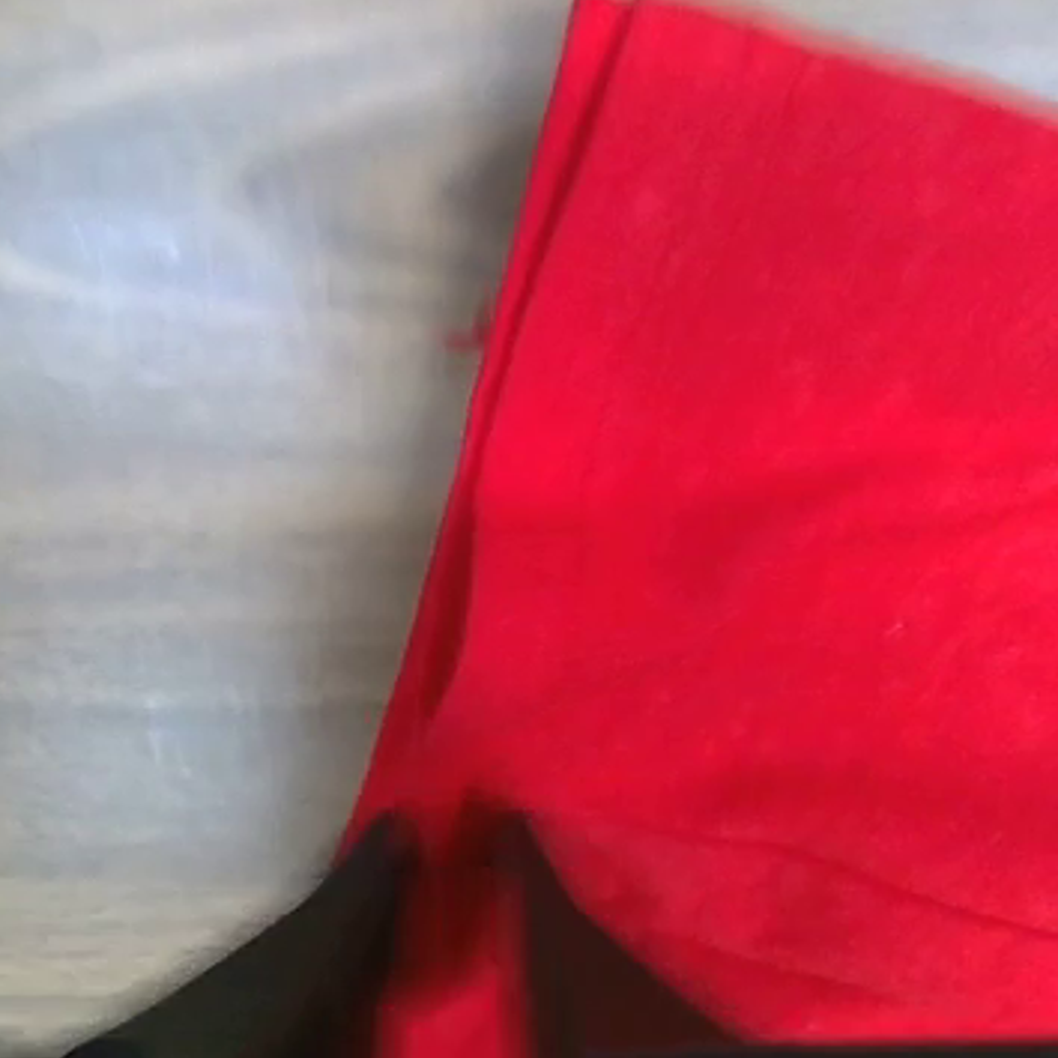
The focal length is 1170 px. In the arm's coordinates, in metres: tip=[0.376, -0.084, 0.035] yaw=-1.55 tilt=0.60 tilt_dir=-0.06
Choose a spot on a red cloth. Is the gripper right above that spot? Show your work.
Red cloth: pixel (939, 587)
Spot straight below the gripper: (446, 805)
Error right in the image ≈ 0.066 m
Error up in the image ≈ 0.030 m
Image right, in the arm's axes = (cos(yaw), sin(yaw)) = (cos(-1.55), sin(-1.55)) = (0.021, -1.000)
Image up, in the arm's axes = (-sin(yaw), cos(yaw)) = (1.000, 0.021)
Move = error right × image right + error up × image up = 0.066 × (0.021, -1.000) + 0.030 × (1.000, 0.021) = (0.031, -0.065) m
New position = tip + move = (0.376, -0.084) + (0.031, -0.065) = (0.407, -0.149) m
Length of the move = √(0.031² + (-0.065)²) = 0.072 m
Lined up (within 0.02 m)? 0.072 ≥ 0.02, so no
